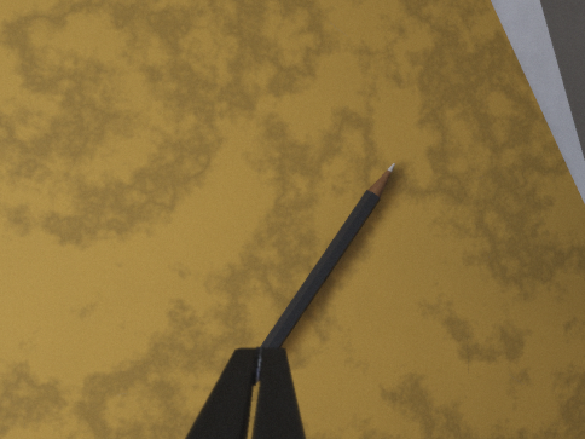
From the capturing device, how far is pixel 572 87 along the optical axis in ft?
4.03

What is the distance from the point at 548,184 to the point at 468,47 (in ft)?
0.33

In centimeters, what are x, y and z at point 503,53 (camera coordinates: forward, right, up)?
(27.7, 13.0, 10.2)

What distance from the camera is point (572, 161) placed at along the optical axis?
289mm

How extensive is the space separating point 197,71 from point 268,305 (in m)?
0.13

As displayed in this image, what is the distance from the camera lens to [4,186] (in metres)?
0.23

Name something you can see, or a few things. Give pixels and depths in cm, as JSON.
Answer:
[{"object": "pencil", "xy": [325, 264], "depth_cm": 24.8}]

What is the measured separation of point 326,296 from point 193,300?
0.07 m

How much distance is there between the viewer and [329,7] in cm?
25.5

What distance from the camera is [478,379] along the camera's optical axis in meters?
0.28

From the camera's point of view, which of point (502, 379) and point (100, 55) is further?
point (502, 379)

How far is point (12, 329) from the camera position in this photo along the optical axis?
228 millimetres

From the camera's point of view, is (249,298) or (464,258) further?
(464,258)

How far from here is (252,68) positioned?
0.25m

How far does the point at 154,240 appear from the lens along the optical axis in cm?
24.0

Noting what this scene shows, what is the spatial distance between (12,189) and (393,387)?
23.4cm

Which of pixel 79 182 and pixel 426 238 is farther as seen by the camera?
pixel 426 238

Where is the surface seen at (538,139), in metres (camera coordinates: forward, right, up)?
(0.283, 0.155, 0.050)
